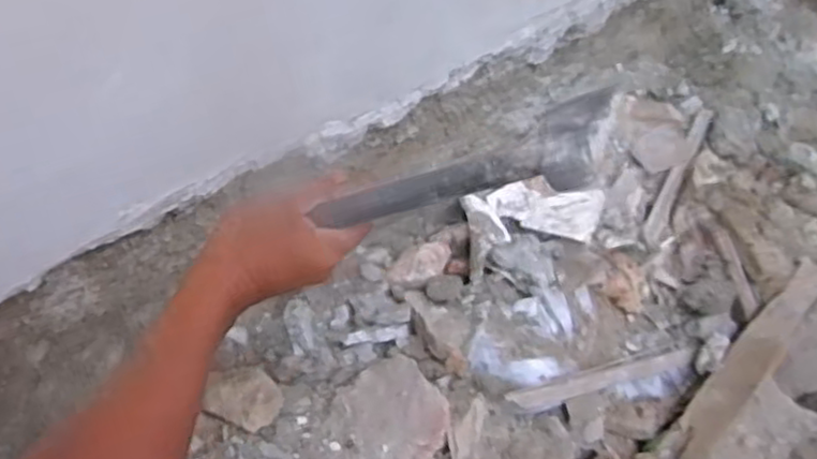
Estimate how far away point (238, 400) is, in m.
0.710
